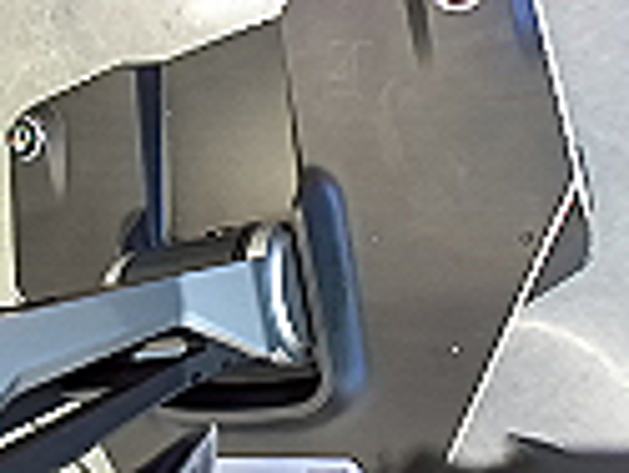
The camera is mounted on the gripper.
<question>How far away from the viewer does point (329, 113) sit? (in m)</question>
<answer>roughly 0.437 meters</answer>
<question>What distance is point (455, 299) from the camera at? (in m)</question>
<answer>roughly 0.384 meters</answer>
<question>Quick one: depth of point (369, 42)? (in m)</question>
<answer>roughly 0.430 meters</answer>
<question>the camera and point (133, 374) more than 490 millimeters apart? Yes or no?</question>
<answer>no</answer>
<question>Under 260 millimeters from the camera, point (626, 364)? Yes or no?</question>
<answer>no</answer>
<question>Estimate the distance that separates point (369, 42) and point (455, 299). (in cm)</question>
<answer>roughly 24.8 centimeters</answer>
